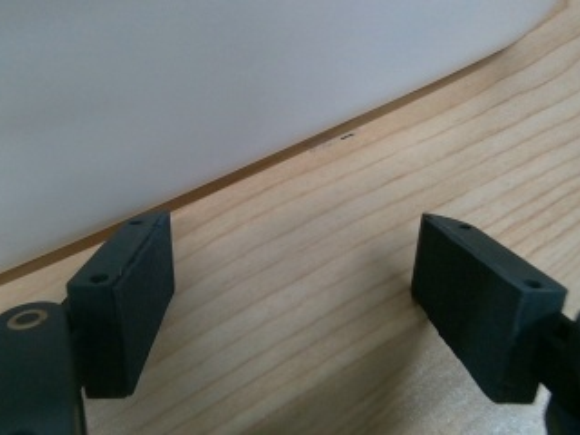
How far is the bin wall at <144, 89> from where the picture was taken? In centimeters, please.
Approx. 7.4 cm
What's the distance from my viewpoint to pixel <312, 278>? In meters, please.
Approx. 0.108 m
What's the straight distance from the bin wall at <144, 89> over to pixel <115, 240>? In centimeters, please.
Approx. 3.0 cm
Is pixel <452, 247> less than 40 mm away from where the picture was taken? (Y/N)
N
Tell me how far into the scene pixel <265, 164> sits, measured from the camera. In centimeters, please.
Approx. 12.6 cm
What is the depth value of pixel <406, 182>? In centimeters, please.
Approx. 12.7 cm
